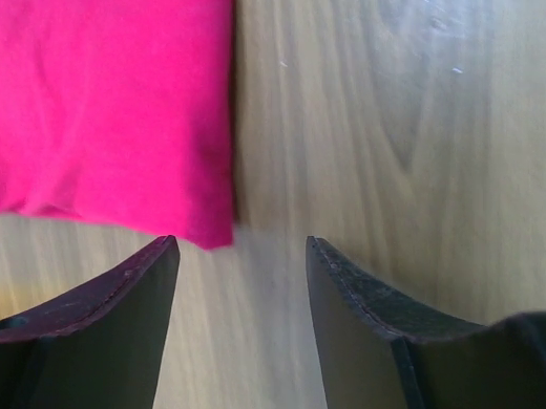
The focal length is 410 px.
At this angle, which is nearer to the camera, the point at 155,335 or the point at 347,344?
the point at 347,344

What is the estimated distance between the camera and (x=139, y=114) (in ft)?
0.58

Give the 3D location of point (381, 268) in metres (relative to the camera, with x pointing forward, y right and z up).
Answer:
(0.148, 0.039, -0.023)

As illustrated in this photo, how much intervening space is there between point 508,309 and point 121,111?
16.8 centimetres

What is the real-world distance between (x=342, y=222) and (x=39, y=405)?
11.4 cm

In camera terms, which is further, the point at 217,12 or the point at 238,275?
the point at 238,275

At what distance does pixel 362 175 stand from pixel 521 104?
5.1cm

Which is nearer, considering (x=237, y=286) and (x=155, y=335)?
(x=155, y=335)

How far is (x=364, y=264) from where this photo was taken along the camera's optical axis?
151 millimetres

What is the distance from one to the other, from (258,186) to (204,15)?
7.1 cm

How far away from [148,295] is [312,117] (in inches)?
3.36

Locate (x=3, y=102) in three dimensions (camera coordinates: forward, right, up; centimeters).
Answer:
(23.6, -16.1, 6.1)

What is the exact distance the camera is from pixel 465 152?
0.13 m

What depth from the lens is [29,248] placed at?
28.0 cm

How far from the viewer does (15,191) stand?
0.24 m

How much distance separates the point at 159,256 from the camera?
0.12 meters

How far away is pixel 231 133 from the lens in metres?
0.17

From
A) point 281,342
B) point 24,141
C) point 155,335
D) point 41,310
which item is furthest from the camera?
point 24,141

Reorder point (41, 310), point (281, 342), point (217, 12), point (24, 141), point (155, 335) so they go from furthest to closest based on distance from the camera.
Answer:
point (24, 141)
point (281, 342)
point (217, 12)
point (155, 335)
point (41, 310)

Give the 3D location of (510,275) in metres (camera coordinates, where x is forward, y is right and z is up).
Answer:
(0.127, 0.072, -0.022)

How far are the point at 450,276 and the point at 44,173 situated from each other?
7.97 inches

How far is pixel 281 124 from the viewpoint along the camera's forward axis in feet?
0.52

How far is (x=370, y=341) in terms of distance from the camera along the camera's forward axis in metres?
0.07
